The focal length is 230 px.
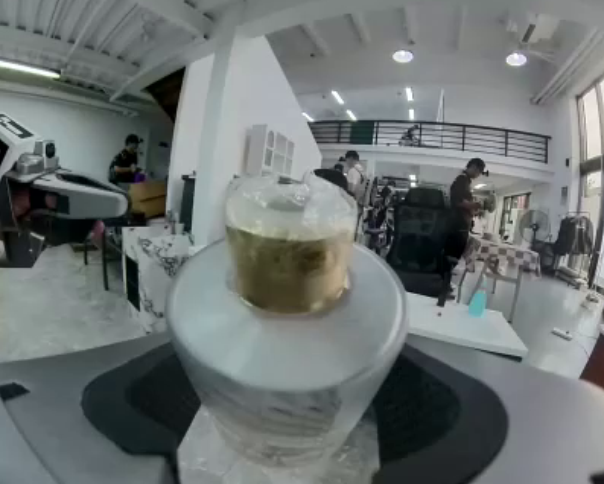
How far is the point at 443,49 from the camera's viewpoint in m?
4.737

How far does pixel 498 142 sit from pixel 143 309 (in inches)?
321.82

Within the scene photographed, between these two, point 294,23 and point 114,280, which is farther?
point 114,280

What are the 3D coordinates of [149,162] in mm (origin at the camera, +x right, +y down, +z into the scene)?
(-3325, -1698, 4230)

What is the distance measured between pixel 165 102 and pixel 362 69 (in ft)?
20.314

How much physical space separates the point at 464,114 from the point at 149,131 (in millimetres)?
8346

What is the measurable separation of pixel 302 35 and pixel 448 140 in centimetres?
533.1

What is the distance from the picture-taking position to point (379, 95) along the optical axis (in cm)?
675.1

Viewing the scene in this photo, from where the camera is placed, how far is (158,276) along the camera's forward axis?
1657mm

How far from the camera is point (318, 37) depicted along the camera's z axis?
5.164 meters

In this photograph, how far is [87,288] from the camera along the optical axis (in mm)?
2015

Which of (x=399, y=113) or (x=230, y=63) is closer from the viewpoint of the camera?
(x=230, y=63)

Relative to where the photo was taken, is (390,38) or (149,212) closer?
(149,212)

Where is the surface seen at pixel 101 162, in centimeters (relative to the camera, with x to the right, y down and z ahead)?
(-390.0, -147.5, 337.9)

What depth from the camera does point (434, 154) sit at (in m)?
5.963

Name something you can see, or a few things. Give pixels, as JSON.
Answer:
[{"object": "clear glass bottle", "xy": [288, 343]}]

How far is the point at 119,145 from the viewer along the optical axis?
11.839 feet

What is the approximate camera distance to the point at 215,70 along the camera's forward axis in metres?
1.584
